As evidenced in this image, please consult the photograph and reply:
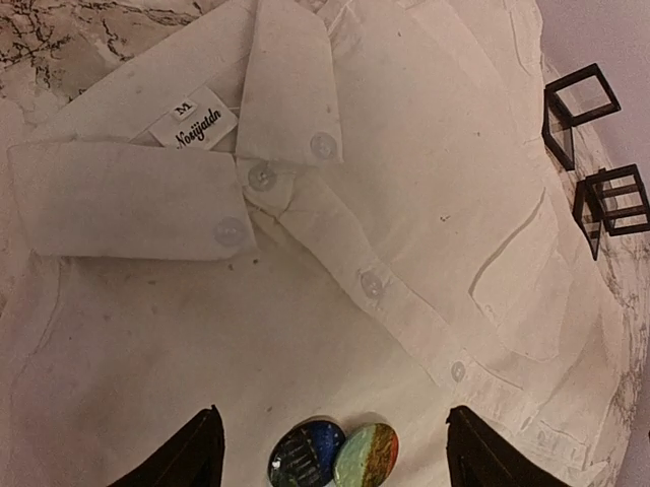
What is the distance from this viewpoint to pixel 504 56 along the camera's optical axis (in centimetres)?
21.0

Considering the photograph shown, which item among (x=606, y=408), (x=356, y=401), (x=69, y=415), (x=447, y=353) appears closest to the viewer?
(x=69, y=415)

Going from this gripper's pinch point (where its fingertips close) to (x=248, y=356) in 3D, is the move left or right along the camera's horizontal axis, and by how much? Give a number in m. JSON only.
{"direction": "left", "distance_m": 0.037}

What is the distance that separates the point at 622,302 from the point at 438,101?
0.48 metres

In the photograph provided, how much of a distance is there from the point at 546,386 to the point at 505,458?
0.26m

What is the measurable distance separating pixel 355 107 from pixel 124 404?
7.14 inches

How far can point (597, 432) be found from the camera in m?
0.34

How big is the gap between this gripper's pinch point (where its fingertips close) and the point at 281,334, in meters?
0.06

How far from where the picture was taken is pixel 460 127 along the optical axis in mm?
196

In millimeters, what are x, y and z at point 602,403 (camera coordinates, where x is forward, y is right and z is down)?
(345, 382, 216)

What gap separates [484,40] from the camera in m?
0.21

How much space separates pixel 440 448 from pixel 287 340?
0.416 ft

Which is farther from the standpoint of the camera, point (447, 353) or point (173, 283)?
point (447, 353)

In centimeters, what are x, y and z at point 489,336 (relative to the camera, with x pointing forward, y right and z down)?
(20.7, 10.5, 5.7)

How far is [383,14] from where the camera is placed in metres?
0.19

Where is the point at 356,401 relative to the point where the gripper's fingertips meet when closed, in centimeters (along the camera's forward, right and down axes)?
(6.7, 1.2, 2.3)

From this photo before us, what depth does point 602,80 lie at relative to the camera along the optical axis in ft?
0.82

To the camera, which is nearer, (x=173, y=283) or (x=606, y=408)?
(x=173, y=283)

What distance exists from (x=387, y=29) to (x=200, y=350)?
8.35 inches

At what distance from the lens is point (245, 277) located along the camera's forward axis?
0.469 feet

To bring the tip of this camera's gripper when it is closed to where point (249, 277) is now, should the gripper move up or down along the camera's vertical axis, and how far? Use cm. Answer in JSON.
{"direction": "up", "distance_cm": 4.1}

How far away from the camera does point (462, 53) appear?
20.1 centimetres

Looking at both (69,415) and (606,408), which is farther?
(606,408)

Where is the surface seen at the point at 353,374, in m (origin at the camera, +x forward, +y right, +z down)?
(0.161, 0.011, 0.061)

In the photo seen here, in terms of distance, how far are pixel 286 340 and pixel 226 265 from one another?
0.139 feet

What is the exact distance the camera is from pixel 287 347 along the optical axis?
14.8 centimetres

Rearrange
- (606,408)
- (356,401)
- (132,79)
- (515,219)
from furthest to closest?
(606,408) → (515,219) → (356,401) → (132,79)
